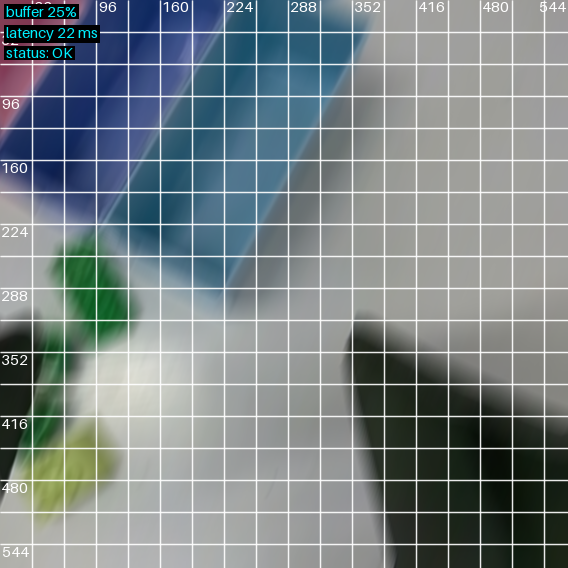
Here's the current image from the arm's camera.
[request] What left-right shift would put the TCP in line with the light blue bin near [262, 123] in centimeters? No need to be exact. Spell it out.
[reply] Four centimetres to the right.
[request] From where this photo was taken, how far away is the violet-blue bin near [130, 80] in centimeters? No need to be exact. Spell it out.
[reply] Thirty-seven centimetres.
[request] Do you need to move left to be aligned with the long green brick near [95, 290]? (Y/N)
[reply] Y.
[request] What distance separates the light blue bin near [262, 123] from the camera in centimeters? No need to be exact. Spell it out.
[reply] Thirty-five centimetres.
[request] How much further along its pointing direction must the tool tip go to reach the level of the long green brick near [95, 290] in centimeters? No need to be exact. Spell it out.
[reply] Twelve centimetres.
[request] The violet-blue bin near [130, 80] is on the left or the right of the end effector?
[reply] Left.
